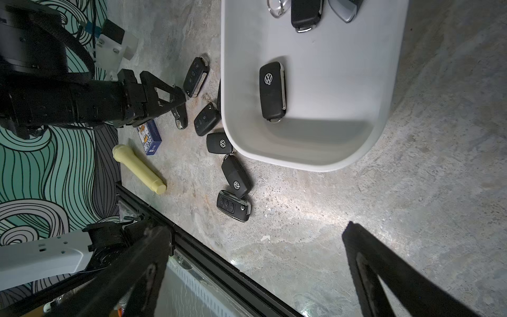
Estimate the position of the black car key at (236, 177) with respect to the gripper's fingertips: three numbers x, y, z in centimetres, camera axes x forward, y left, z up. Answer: (18.6, 3.0, 2.1)
